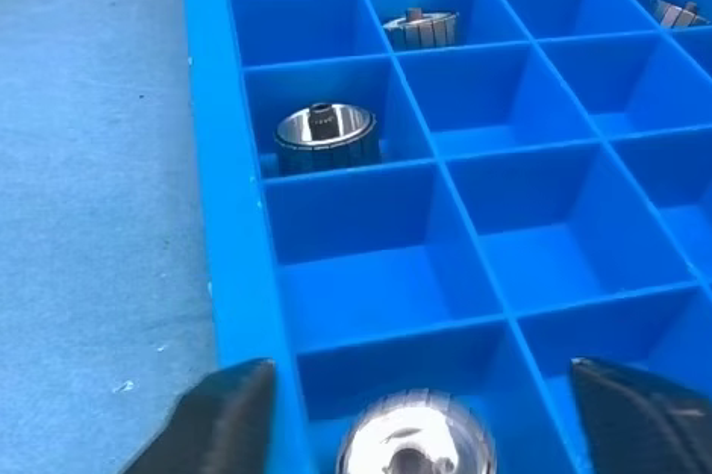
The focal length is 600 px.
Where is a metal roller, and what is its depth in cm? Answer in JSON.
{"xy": [324, 137], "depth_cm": 19.5}
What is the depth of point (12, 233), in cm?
21.6
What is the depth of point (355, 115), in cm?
20.2
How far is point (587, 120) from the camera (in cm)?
18.6
